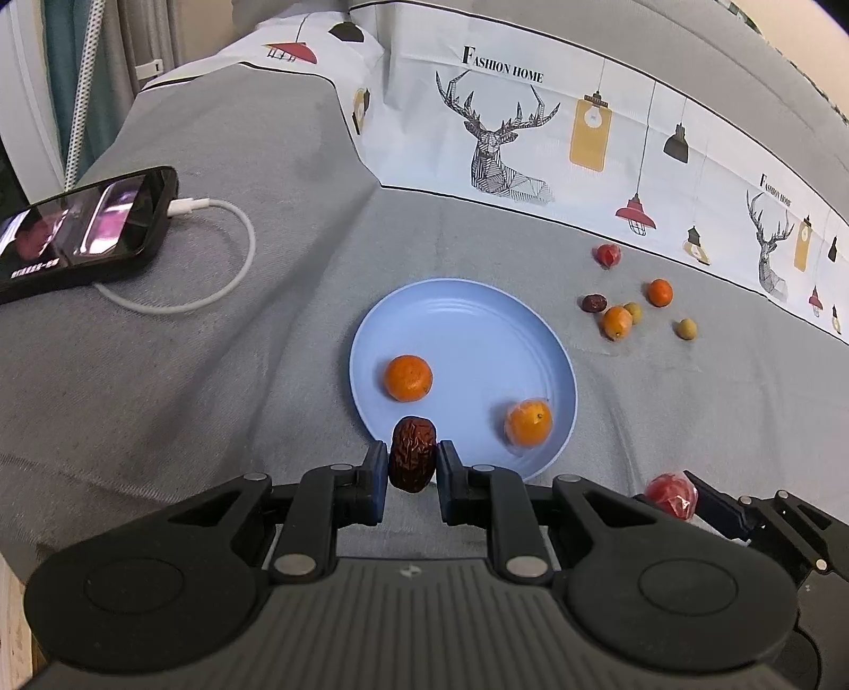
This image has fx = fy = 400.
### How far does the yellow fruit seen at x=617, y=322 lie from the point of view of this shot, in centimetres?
Roughly 39.5 centimetres.

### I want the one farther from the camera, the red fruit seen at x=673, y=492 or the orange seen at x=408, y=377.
The orange.

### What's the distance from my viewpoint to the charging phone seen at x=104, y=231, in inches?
Roughly 5.9 inches.

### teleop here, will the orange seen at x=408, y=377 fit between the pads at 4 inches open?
Yes.

